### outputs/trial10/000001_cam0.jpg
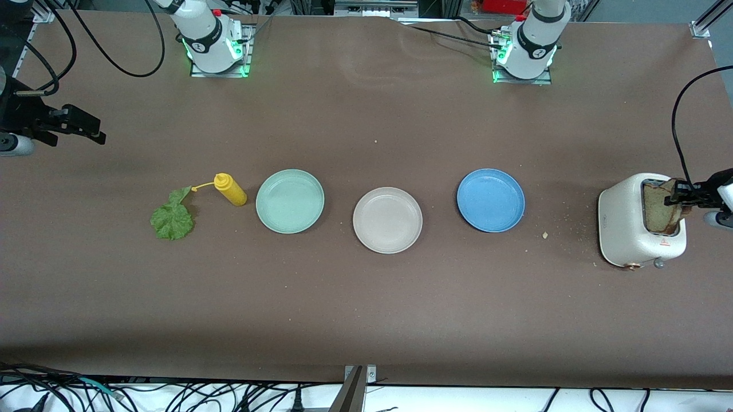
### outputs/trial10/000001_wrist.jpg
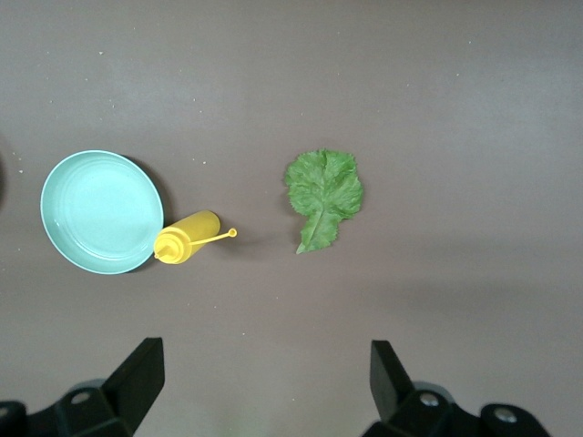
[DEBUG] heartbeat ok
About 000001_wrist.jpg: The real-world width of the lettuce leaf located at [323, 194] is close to 11.0cm.
